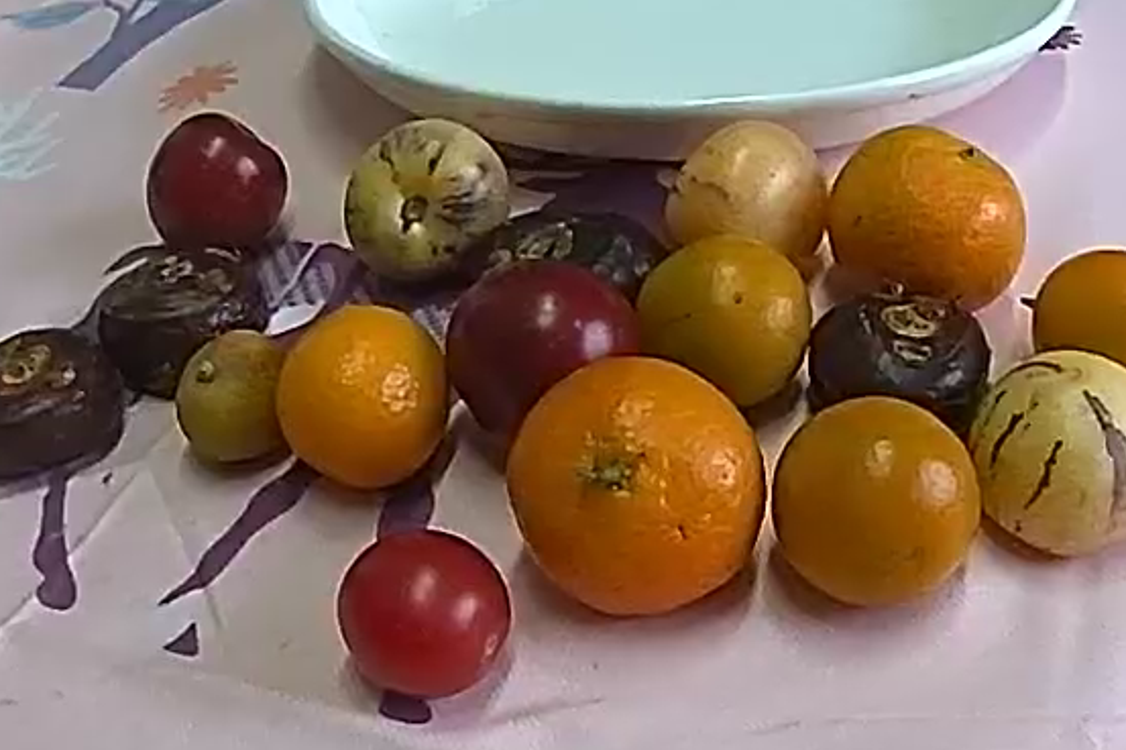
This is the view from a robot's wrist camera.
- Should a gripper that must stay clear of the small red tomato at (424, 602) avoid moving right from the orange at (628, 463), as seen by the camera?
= no
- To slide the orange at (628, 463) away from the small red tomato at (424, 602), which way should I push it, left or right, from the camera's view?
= right
